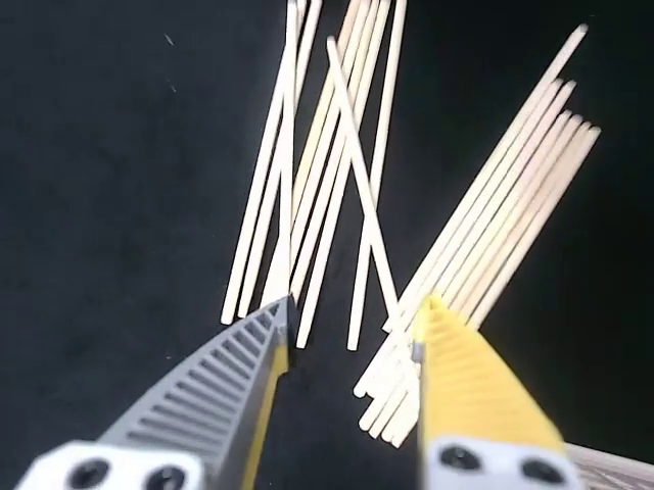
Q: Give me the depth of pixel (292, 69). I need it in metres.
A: 0.245 metres.
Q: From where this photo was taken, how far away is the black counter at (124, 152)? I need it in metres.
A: 0.240 metres.
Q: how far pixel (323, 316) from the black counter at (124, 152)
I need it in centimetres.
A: 13.2 centimetres.
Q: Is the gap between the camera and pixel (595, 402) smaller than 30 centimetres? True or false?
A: True.
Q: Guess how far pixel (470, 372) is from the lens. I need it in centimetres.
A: 10.1 centimetres.
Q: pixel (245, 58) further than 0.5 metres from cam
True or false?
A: False.
